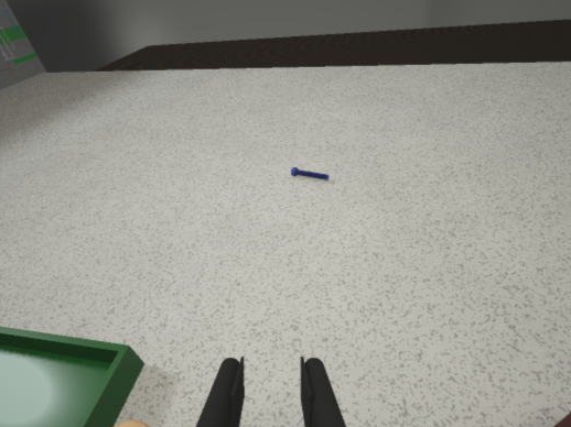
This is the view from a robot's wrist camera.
I need to know which is nearer the camera, the bolt at pixel (309, 174) or the point at (516, 284).
A: the point at (516, 284)
B: the bolt at pixel (309, 174)
Answer:
A
I need to know which is nearer the camera, the point at (198, 195) or the point at (168, 100).
A: the point at (168, 100)
B: the point at (198, 195)
Answer:
B
I need to know which is nearer the camera, the point at (526, 248) or the point at (517, 362).
A: the point at (517, 362)
B: the point at (526, 248)
Answer:
A
I need to know which is nearer the camera, the point at (309, 120) or the point at (162, 105).
A: the point at (162, 105)
B: the point at (309, 120)
Answer:
B
